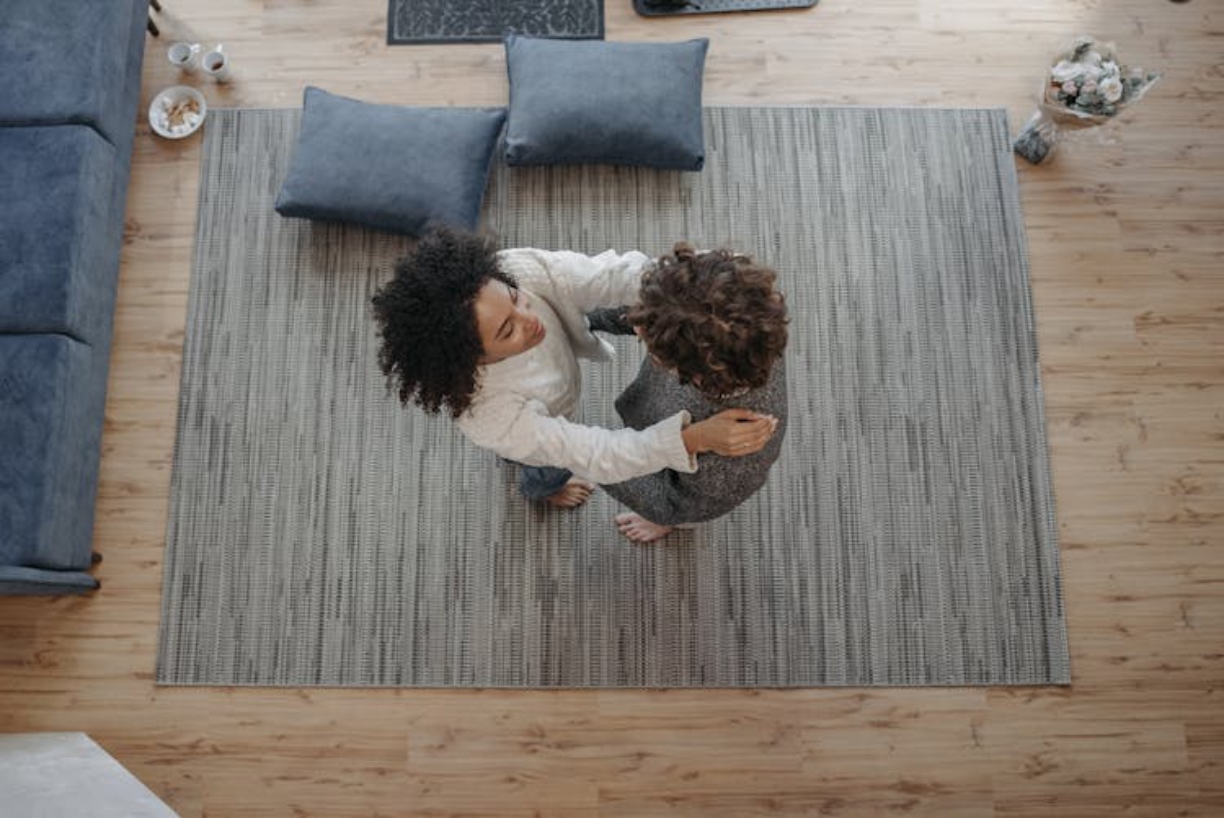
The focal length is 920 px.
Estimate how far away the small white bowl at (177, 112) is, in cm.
270.7
